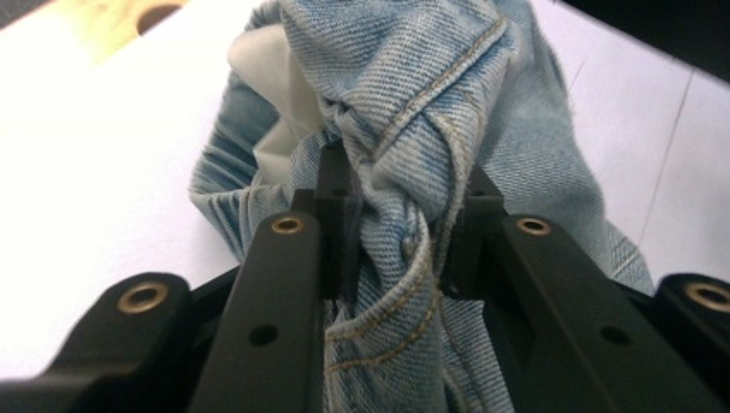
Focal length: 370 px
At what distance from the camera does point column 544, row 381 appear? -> It's 60 mm away.
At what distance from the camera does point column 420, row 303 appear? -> It's 82 mm away.
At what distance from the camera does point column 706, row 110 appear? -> It's 332 mm away.
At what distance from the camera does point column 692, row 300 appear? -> It's 64 mm away.
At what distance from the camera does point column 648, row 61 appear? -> It's 352 mm away.
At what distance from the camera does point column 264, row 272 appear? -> It's 66 mm away.
